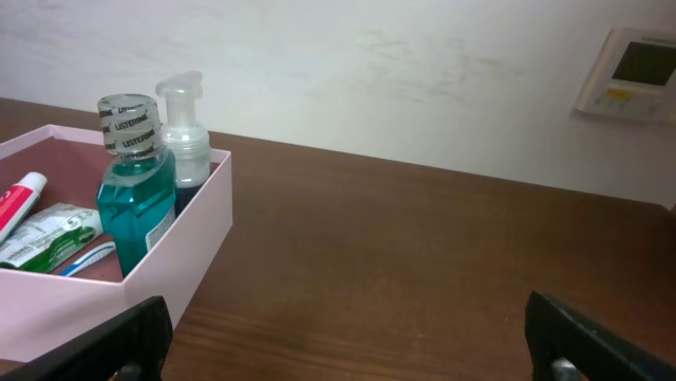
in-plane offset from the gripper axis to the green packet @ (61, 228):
0.251 m left, then 0.090 m down
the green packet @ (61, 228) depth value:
0.310 m
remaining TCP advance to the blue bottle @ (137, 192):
0.117 m
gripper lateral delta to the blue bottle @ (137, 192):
0.121 m left
